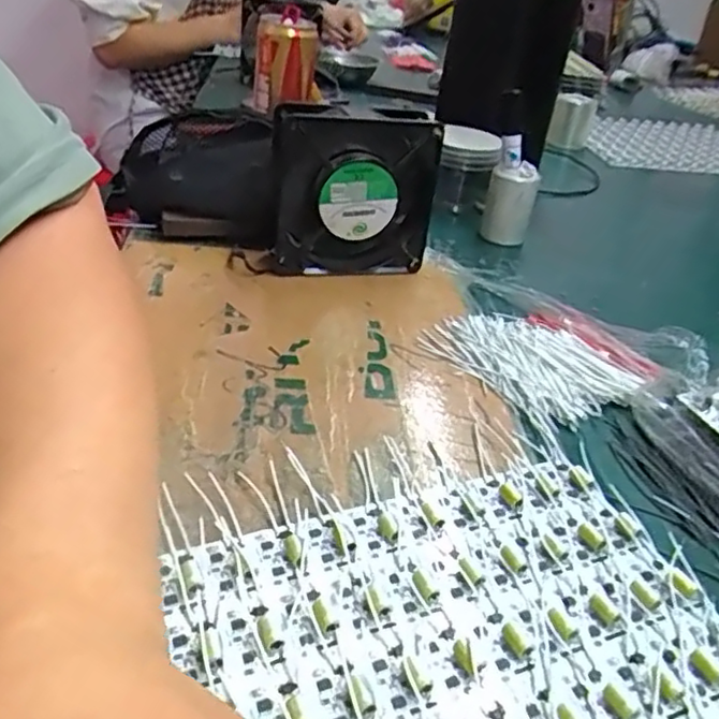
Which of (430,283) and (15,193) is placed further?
(430,283)

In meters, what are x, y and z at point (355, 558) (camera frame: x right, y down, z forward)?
(-0.002, 0.088, 0.302)

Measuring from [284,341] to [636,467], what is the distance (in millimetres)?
227

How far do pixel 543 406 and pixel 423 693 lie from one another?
21.1 cm

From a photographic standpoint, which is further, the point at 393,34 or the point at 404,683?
the point at 393,34

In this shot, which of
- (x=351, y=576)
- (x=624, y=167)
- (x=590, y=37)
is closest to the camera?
(x=351, y=576)

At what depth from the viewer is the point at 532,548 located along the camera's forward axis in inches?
12.47

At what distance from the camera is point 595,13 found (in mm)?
1348

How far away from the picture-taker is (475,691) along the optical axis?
25.5cm

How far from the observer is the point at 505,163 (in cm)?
61.8

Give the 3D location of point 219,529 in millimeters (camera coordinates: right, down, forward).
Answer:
(-63, 76, 306)

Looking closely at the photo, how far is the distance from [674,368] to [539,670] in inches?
9.38

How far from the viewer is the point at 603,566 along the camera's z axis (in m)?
0.314

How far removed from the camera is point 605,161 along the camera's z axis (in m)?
0.908

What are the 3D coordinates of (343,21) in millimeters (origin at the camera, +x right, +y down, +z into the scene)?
(-31, -674, 1364)

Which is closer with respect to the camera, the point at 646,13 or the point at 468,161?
the point at 468,161

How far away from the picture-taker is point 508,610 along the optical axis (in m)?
0.288

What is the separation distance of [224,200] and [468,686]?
43.1 cm

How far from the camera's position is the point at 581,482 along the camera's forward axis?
0.354 metres

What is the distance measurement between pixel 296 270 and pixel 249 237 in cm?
6.0

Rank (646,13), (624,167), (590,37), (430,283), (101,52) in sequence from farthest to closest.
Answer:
(646,13) > (590,37) > (101,52) > (624,167) > (430,283)

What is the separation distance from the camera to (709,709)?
25.9cm

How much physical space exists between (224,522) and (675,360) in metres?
0.298
